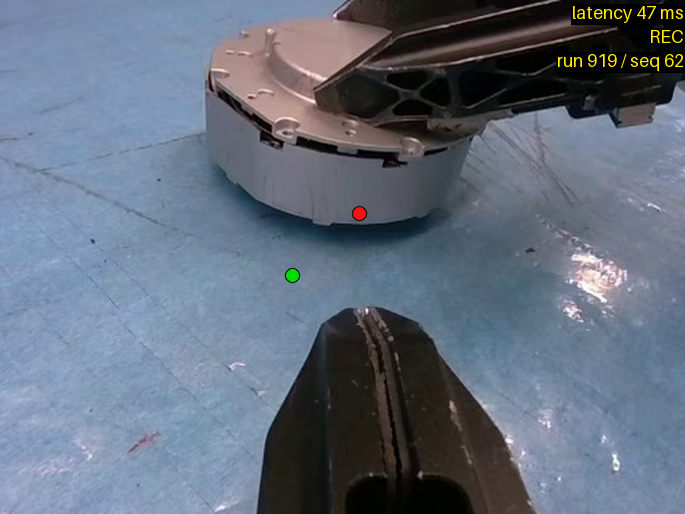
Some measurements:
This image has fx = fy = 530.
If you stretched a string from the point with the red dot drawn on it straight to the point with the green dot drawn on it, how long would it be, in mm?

28

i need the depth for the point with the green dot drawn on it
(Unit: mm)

161

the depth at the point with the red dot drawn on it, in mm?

165

